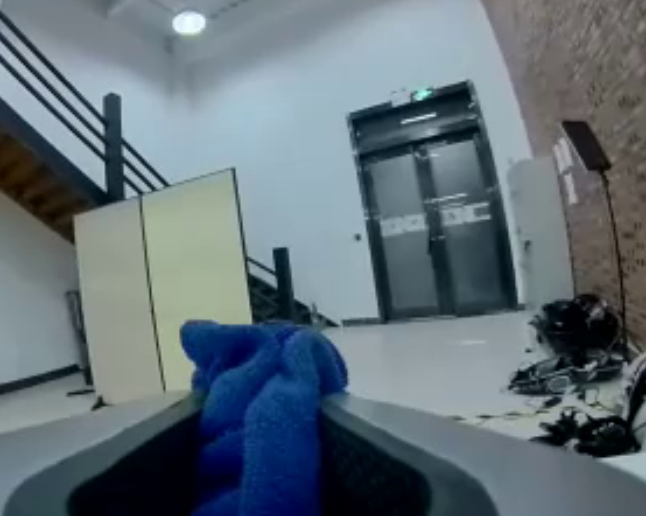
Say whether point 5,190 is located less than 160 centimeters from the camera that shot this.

no

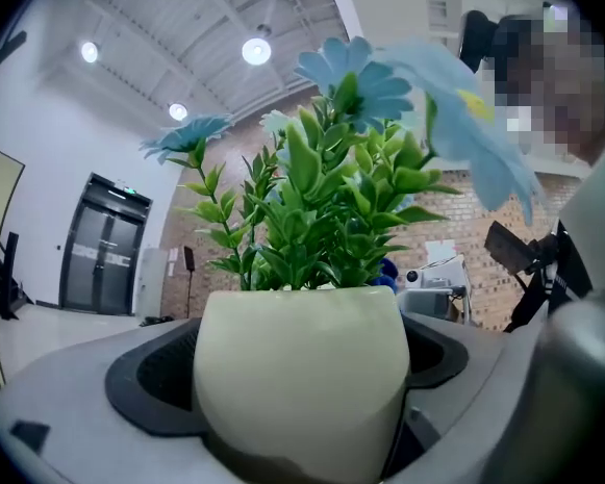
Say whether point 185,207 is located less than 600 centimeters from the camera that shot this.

yes

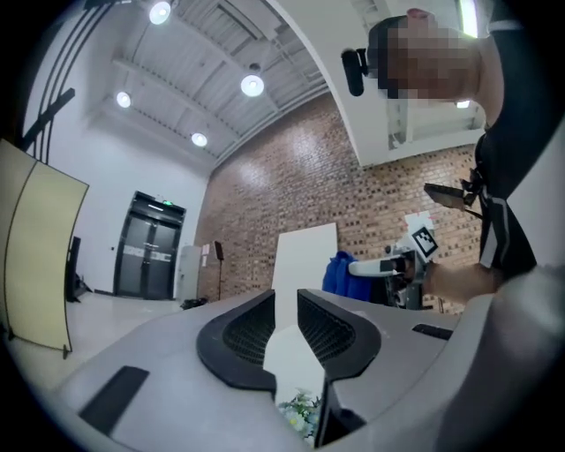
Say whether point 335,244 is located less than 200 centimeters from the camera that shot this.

yes

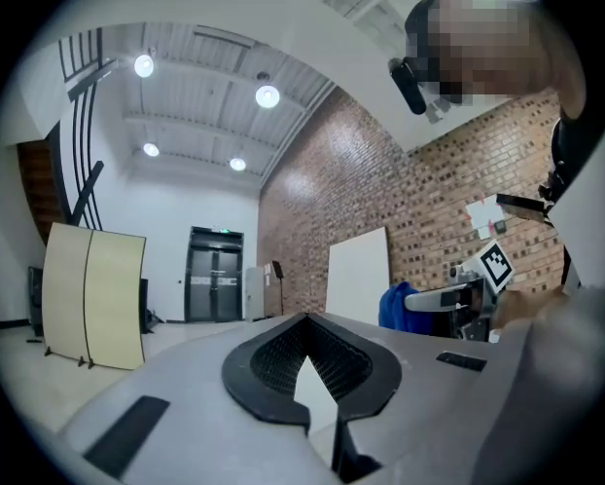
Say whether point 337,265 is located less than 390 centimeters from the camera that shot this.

yes

